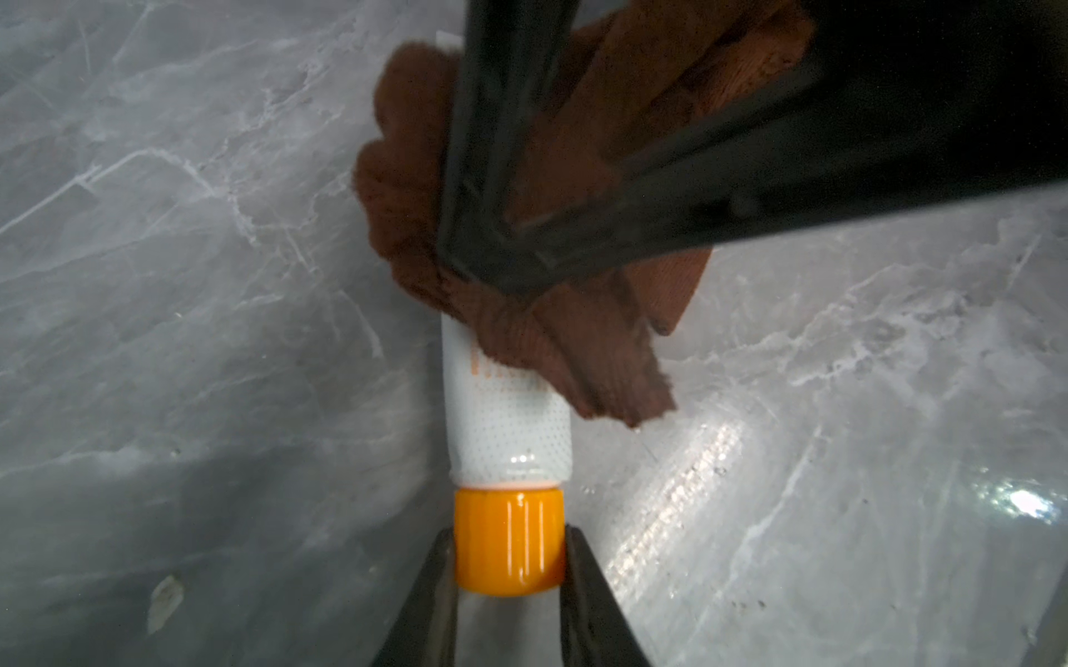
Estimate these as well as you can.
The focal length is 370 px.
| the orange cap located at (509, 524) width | 2.6 centimeters |
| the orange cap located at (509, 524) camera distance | 8.7 centimeters |
